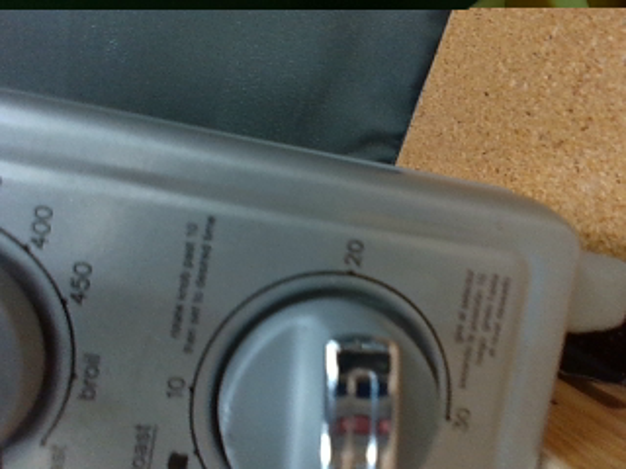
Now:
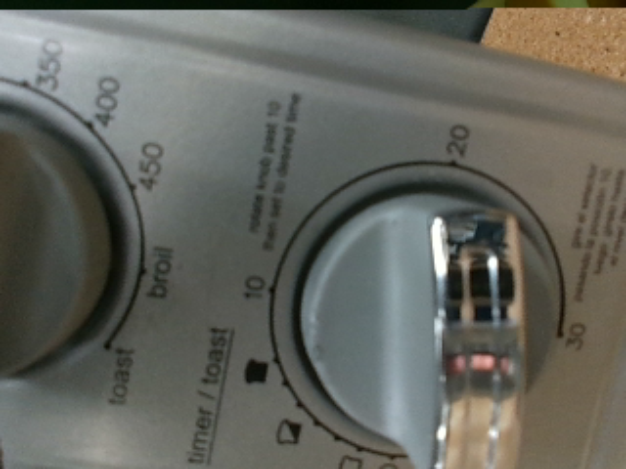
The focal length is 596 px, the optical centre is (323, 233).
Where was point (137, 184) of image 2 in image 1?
[69, 299]
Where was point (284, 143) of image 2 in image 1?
[202, 259]
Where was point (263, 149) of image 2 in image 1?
[182, 264]
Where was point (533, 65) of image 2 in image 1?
[418, 187]
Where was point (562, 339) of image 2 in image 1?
[449, 422]
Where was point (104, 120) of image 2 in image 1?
[39, 243]
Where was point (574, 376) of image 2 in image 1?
[462, 451]
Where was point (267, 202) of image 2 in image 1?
[186, 310]
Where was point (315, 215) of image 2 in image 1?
[230, 320]
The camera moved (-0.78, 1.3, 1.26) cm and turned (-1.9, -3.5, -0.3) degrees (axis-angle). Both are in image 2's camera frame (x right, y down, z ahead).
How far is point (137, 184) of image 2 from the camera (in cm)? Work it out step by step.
In image 1: (69, 299)
Lens distortion: small
With the camera's turn undone = (69, 299) rotated by (1.9, 3.5, 0.3) degrees = (111, 277)
Disparity in y = 277 - 184 = 93 px
Pixels from centre = 277 - 233 = 44 px
Depth = (focal length · move down - pixels from centre · move ahead) / disparity = (596 · 1.3 - 44 · 1.26) / 93 = (774.8 - 55.44) / 93 = 719.36 / 93 = 7.7 cm
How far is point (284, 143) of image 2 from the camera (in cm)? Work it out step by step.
In image 1: (202, 259)
Lens distortion: small
With the camera's turn undone = (202, 259) rotated by (1.9, 3.5, 0.3) degrees = (240, 239)
Disparity in y = 239 - 143 = 96 px
Pixels from centre = 239 - 233 = 6 px
Depth = (focal length · move down - pixels from centre · move ahead) / disparity = (596 · 1.3 - 6 · 1.26) / 96 = (774.8 - 7.56) / 96 = 767.24 / 96 = 8.0 cm
